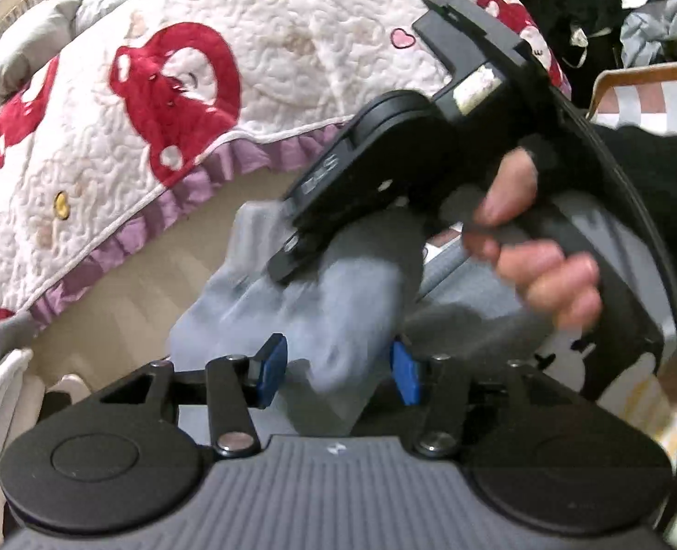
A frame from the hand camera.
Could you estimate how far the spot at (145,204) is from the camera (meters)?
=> 0.425 meters
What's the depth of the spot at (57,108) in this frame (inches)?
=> 13.3 inches
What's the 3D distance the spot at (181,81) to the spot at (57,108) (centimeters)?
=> 20.8 centimeters
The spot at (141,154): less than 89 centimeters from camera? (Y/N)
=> Y
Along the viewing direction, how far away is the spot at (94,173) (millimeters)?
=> 380 millimeters
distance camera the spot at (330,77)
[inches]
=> 20.4 inches
